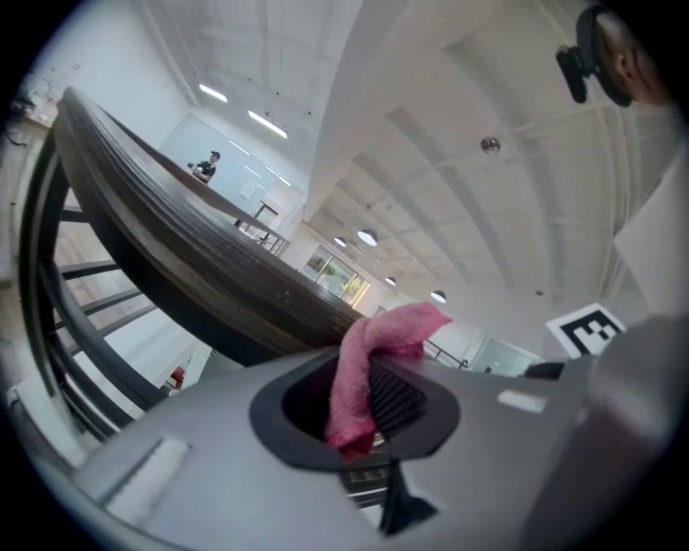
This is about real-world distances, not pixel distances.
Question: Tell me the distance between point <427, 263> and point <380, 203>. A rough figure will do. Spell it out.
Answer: ten feet

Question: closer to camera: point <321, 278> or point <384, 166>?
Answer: point <384, 166>

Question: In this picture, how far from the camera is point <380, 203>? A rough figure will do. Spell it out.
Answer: fifteen feet

